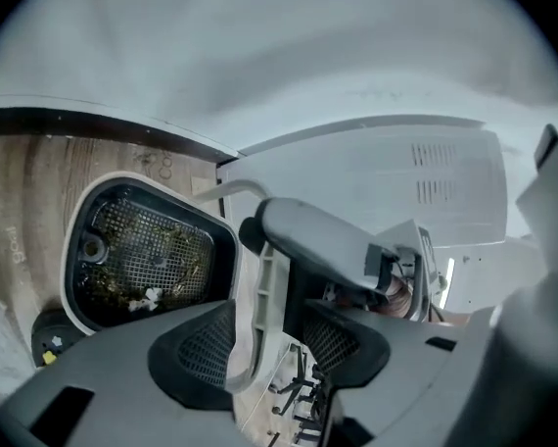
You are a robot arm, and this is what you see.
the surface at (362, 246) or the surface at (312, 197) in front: surface at (362, 246)
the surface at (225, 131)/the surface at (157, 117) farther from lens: surface at (225, 131)
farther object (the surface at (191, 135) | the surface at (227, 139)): surface at (227, 139)
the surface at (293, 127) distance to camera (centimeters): 31.4
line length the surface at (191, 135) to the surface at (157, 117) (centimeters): 8.7
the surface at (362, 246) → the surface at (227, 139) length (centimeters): 36.7
